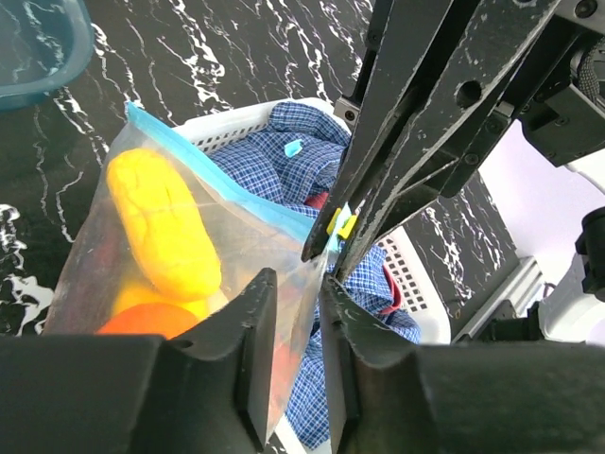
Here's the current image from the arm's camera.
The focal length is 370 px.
Operator: camera to point [366, 209] distance pls
Robot: 138 mm
Operator: camera to point [379, 260] distance pls
Robot: 371 mm
Operator: camera to point [576, 222] distance pls
Robot: 809 mm
Operator: camera to point [420, 118] distance pls
Robot: 130 mm
Operator: camera to point [490, 269] distance pls
Robot: 764 mm
Operator: camera to point [447, 219] distance pls
Robot: 725 mm
